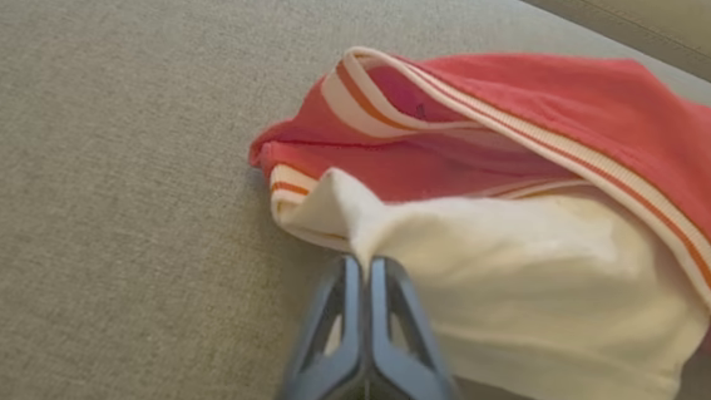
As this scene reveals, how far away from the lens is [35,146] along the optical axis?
0.181m

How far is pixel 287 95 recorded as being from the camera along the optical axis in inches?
9.03

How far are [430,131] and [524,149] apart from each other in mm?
31

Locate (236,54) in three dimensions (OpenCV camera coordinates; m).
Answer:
(-0.046, -0.056, 0.239)

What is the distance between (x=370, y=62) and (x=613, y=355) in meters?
0.103

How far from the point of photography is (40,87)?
19.8 cm

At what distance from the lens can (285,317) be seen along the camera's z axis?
0.543 ft

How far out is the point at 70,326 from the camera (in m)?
0.147

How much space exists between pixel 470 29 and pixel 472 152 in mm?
150

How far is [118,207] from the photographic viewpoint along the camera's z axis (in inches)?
6.84

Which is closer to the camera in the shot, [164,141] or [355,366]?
[355,366]

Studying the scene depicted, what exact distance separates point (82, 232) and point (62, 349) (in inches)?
1.36

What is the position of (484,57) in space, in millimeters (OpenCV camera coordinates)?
(45, -50, 216)

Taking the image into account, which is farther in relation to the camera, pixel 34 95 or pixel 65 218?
pixel 34 95

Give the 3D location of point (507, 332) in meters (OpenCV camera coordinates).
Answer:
(0.036, 0.031, 0.144)

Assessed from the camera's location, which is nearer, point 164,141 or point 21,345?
point 21,345

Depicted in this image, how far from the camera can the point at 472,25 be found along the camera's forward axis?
32.4cm

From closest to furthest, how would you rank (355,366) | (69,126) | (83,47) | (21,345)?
1. (355,366)
2. (21,345)
3. (69,126)
4. (83,47)

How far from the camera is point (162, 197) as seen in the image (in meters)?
0.180

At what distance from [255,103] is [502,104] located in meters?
0.088

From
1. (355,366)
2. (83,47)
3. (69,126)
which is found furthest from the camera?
(83,47)

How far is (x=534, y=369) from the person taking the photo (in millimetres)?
151

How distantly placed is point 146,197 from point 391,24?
16.1 centimetres
